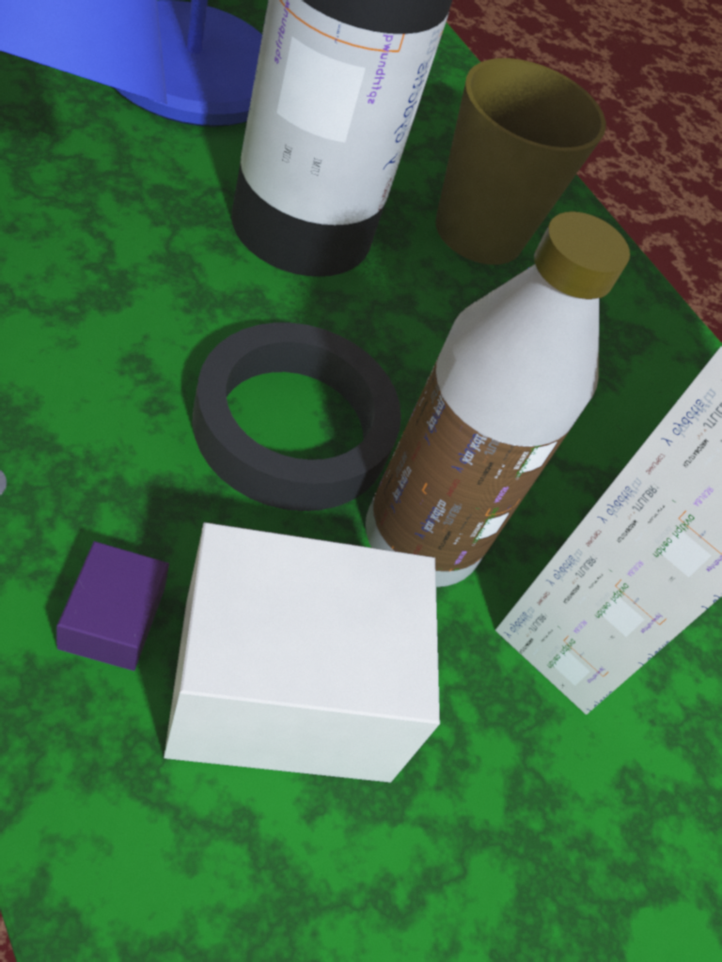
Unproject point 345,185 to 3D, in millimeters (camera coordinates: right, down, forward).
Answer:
(-8, -160, 519)

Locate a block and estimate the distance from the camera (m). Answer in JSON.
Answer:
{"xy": [112, 606], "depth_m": 0.394}

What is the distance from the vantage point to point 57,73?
0.62 m

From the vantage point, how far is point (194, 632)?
1.141 feet

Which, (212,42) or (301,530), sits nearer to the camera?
(301,530)

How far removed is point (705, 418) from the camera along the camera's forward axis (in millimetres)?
320

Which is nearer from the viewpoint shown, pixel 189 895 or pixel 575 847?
pixel 189 895

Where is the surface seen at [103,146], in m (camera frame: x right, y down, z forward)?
(-0.158, -0.206, 0.592)

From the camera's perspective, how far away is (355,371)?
504mm

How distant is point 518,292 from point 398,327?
0.22 metres

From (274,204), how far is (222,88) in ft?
0.47

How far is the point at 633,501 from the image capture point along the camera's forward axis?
1.180 feet

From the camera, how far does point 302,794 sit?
39.3 centimetres

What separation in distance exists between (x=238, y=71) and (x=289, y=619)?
432mm

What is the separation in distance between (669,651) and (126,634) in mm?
265

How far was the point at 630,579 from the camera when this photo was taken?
38.1 centimetres

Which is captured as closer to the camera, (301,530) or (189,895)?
(189,895)

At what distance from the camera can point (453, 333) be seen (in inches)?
14.71
